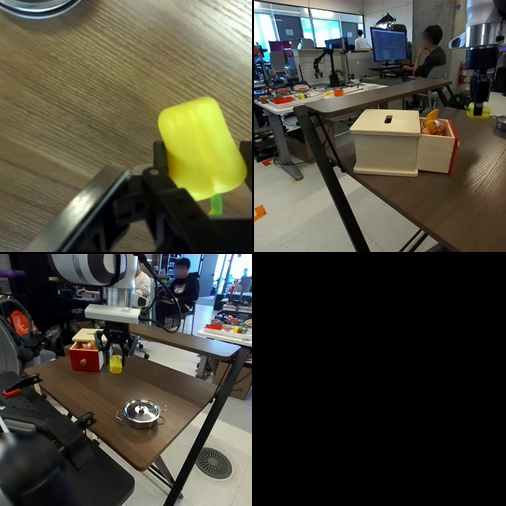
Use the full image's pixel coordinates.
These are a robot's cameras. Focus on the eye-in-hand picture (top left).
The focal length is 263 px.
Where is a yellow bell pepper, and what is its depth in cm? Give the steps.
Pixel: (197, 140)
Edge pixels: (183, 102), (216, 194)
Size in pixels = √((216 − 183)² + (194 − 102)²) = 98 px
Actual size ≈ 5.8 cm
Distance = focal length × actual size / size in pixels = 263 × 5.8 / 98 = 15.6 cm
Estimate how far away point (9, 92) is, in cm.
23.4
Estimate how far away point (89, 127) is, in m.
0.247
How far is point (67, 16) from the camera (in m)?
0.220
